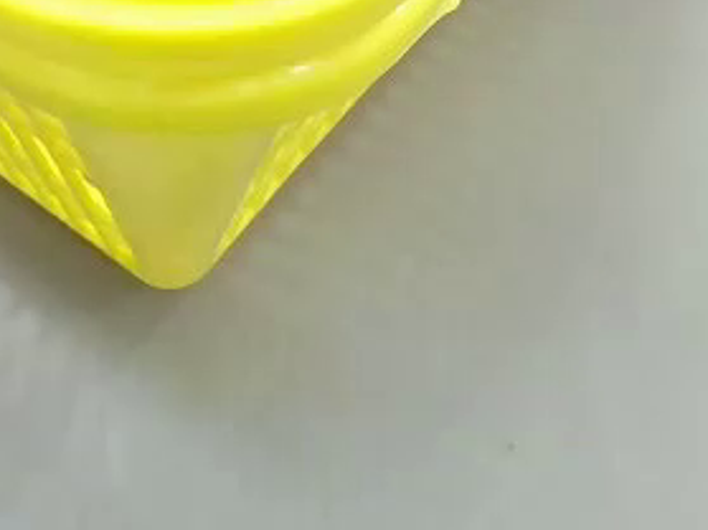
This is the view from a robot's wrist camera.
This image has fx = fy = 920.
Check the photo: how much farther is point (460, 107) than point (379, 437)? Roughly 4.2 cm
I want to know how far point (605, 219) is from the camera. Roughly 29.6 cm
Distance, point (379, 437) to point (237, 280)? Roughly 6.1 cm
What depth would a depth sensor at the camera report for point (237, 280)? Roughly 26.7 cm
Point (440, 381) is how far from point (605, 219)? Roughly 8.1 cm
